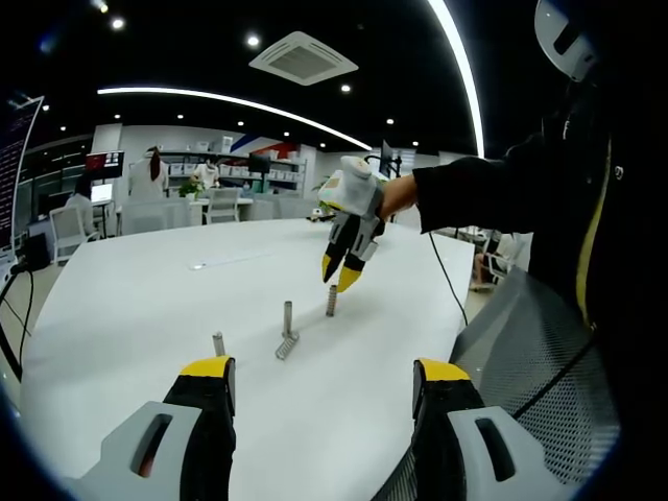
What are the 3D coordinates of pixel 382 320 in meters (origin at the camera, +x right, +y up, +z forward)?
(0.098, -0.115, 0.389)

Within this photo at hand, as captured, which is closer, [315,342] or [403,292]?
[315,342]

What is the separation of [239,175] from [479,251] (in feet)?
17.46

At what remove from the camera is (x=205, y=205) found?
270.2 cm

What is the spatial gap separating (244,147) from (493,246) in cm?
644.0

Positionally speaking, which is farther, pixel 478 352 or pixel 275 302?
pixel 275 302

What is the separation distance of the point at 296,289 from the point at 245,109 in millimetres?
5575

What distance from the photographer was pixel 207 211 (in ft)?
9.10

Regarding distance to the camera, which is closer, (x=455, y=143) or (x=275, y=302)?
(x=275, y=302)

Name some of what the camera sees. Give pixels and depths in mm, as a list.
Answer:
- short upright metal pin [332,301]: 380 mm

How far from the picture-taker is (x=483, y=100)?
2.07m

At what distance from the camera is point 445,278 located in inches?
26.30

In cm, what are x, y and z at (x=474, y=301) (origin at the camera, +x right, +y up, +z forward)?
(201.2, -58.6, 255.1)

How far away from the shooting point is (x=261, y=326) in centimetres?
33.1

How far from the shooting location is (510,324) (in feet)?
0.72

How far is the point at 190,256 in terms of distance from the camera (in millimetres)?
590

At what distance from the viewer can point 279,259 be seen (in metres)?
0.67

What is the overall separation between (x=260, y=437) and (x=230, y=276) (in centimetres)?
41.2
